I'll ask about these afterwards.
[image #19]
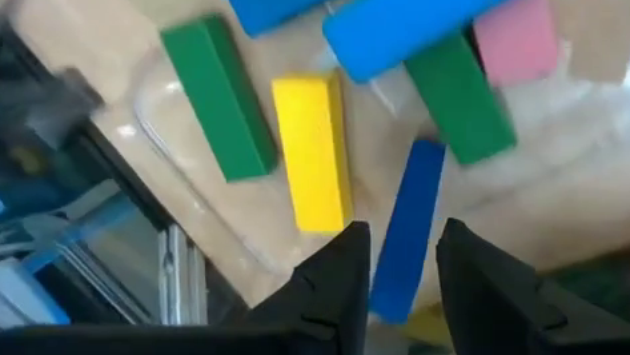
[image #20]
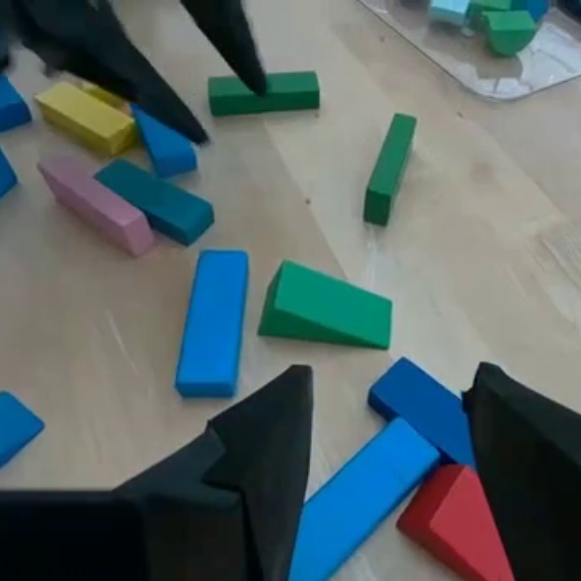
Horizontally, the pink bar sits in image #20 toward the left.
